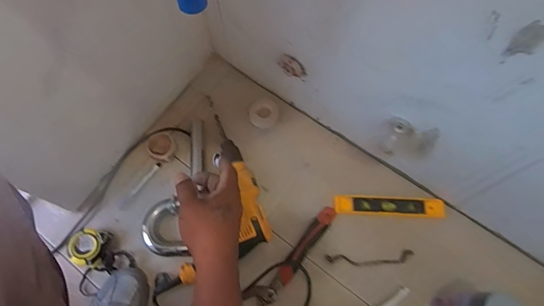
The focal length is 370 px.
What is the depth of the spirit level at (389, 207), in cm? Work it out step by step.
Edges: (334, 203), (444, 208)
True size ~ 23.3 cm
Apparent size = sqrt((444 - 334)**2 + (208 - 203)**2) = 110 px
Depth = focal length * true size / apparent size = 370 * 23.3 / 110 = 78.4 cm
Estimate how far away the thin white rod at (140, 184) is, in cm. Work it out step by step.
Edges: (160, 162), (119, 209)
True size ~ 13.6 cm
Apparent size = sqrt((160 - 119)**2 + (209 - 162)**2) = 62 px
Depth = focal length * true size / apparent size = 370 * 13.6 / 62 = 81.2 cm
